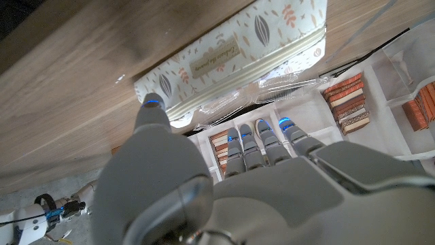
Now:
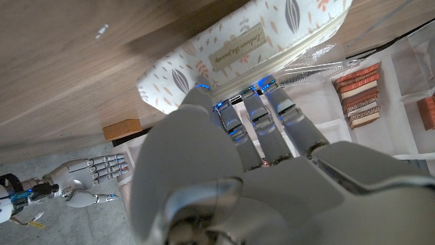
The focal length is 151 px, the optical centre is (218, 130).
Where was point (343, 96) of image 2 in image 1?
[333, 104]
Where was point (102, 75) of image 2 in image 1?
[116, 106]
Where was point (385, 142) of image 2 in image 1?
[378, 145]
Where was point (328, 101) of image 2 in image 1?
[319, 110]
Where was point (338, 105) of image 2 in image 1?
[329, 113]
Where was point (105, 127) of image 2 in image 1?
[113, 148]
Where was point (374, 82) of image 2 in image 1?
[360, 90]
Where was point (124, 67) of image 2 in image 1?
[133, 99]
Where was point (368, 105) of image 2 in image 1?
[358, 111]
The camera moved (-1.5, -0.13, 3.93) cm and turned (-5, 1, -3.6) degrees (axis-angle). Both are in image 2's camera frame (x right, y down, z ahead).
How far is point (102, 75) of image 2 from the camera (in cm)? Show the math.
Match in image 1: (116, 106)
Lens distortion: small, but non-square pixels can throw off triangulation
Depth ~ 17.9 cm
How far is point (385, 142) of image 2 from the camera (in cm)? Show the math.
Match in image 1: (378, 145)
Lens distortion: small
Corrected for the turn = (378, 145) rotated by (5, -1, 3.6) degrees = (371, 141)
Disparity in x = 371 - 385 = -14 px
Pixels from centre = 371 - 218 = 153 px
Depth = (focal length * move right - pixels from centre * move ahead) / disparity = (151 * (-1.5) - 153 * 3.93) / (-14) = (-226.5 - 601.29) / (-14) = -827.79 / (-14) = 59.1 cm
